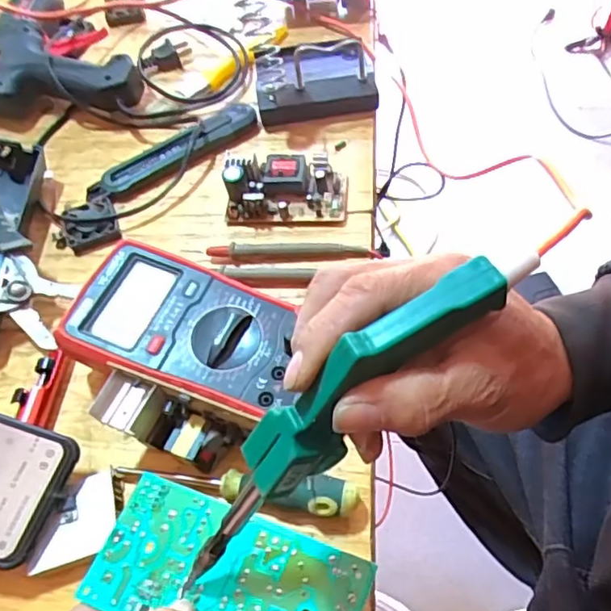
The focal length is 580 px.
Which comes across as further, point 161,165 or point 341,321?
point 161,165

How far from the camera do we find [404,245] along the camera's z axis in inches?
44.65

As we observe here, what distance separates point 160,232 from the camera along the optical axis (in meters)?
0.492

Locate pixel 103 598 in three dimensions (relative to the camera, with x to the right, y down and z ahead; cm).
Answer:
(-10.5, 15.5, 31.8)

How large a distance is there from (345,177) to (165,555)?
1.063ft

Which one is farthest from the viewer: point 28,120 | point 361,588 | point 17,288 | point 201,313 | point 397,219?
point 397,219

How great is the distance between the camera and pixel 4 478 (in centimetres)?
36.1

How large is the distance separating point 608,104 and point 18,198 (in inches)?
48.31

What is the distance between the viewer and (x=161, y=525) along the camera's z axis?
0.335 m

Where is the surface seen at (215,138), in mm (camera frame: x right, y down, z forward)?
(-76, -147, 522)

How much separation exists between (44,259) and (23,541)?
227mm

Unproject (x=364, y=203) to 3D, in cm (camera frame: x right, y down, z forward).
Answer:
(5.2, -8.6, 48.6)

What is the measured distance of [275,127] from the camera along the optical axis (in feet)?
1.750

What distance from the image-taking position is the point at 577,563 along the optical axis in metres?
0.457

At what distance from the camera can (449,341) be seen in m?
0.240

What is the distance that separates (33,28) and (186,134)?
0.189 metres

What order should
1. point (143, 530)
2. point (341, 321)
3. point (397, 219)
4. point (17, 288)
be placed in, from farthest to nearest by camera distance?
point (397, 219) → point (17, 288) → point (143, 530) → point (341, 321)

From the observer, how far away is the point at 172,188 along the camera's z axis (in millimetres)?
511

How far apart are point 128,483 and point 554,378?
0.276 metres

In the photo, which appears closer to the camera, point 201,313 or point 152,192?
point 201,313

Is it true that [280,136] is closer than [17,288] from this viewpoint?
No

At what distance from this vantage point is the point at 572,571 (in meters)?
0.434
